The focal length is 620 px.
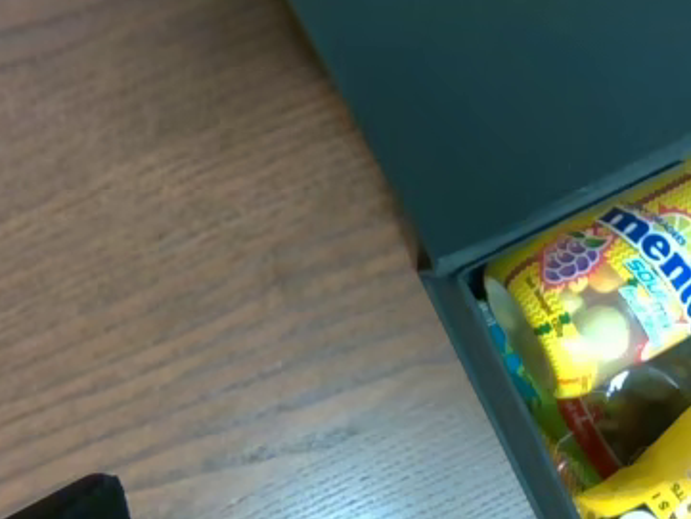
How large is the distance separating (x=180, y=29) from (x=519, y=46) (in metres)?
0.14

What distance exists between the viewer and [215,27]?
261 mm

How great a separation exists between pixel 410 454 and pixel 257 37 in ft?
0.60

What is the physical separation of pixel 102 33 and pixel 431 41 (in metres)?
0.14

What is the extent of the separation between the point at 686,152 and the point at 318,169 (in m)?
0.14

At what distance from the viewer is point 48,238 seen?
0.862ft

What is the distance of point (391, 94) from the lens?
20.3 cm

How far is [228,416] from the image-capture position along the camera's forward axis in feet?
0.85

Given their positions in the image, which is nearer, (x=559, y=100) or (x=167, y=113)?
(x=559, y=100)

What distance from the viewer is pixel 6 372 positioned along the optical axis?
263 millimetres

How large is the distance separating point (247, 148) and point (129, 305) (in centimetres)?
8.0

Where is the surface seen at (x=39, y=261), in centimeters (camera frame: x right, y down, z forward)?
(-12.2, 0.1, 26.3)

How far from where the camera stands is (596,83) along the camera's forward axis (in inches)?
7.42

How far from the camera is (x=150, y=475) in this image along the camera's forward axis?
10.26 inches

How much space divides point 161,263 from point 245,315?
0.04 m

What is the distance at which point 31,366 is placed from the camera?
26.2 centimetres

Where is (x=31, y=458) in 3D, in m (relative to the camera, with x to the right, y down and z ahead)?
(-0.127, 0.081, 0.262)

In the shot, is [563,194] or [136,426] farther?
[136,426]

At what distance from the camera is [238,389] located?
10.22 inches

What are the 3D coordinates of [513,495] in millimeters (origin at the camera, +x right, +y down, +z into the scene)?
(72, 101, 256)

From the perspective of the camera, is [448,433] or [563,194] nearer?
[563,194]
